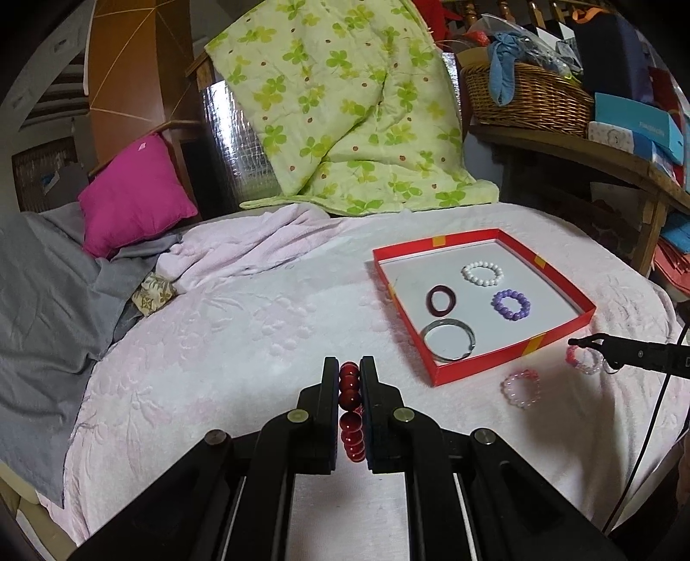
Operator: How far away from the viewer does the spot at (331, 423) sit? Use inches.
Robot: In camera coordinates, the spot at (331, 423) has a depth of 3.1 inches.
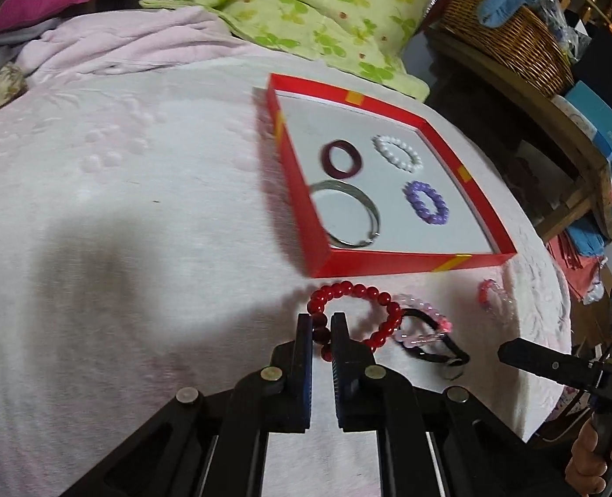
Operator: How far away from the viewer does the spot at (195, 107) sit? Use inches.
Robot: In camera coordinates, the spot at (195, 107) has a depth of 9.5 inches.
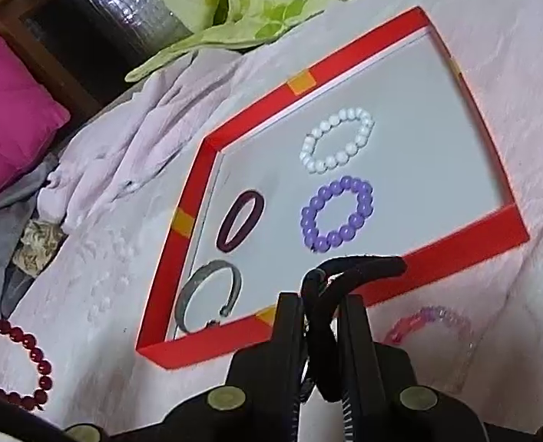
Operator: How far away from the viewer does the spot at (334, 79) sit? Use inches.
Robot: In camera coordinates, the spot at (334, 79) has a depth of 17.3 inches.
